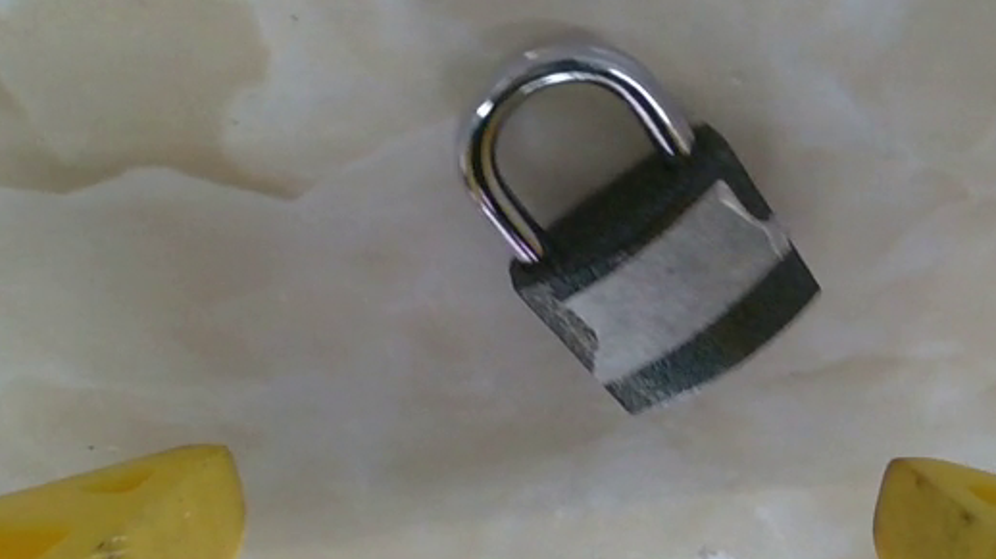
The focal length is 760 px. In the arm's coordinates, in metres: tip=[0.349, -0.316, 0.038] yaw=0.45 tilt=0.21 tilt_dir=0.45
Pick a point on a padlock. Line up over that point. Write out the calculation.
Padlock: pixel (664, 285)
Where the gripper would land: (530, 379)
Gap right in the picture ~ 0.015 m
Gap up in the picture ~ 0.023 m
Picture right, in the arm's axes = (cos(yaw), sin(yaw)) = (cos(0.45), sin(0.45)) = (0.900, 0.435)
Picture up, in the arm's axes = (-sin(yaw), cos(yaw)) = (-0.435, 0.900)
Move = gap right * picture right + gap up * picture up = 0.015 * (0.900, 0.435) + 0.023 * (-0.435, 0.900) = (0.003, 0.027) m
Goal = tip + move = (0.349, -0.316) + (0.003, 0.027) = (0.352, -0.289) m
Distance to move = sqrt(0.003**2 + 0.027**2) = 0.027 m
Already lined up (within 0.02 m)? 0.027 >= 0.02, so no
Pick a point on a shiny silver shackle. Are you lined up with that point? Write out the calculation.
Shiny silver shackle: pixel (568, 64)
Where the gripper would land: (530, 379)
Gap right in the picture ~ 0.006 m
Gap up in the picture ~ 0.048 m
Picture right, in the arm's axes = (cos(yaw), sin(yaw)) = (cos(0.45), sin(0.45)) = (0.900, 0.435)
Picture up, in the arm's axes = (-sin(yaw), cos(yaw)) = (-0.435, 0.900)
Move = gap right * picture right + gap up * picture up = 0.006 * (0.900, 0.435) + 0.048 * (-0.435, 0.900) = (-0.015, 0.046) m
Goal = tip + move = (0.349, -0.316) + (-0.015, 0.046) = (0.334, -0.270) m
Distance to move = sqrt((-0.015)**2 + 0.046**2) = 0.048 m
Lined up (within 0.02 m)? 0.048 >= 0.02, so no
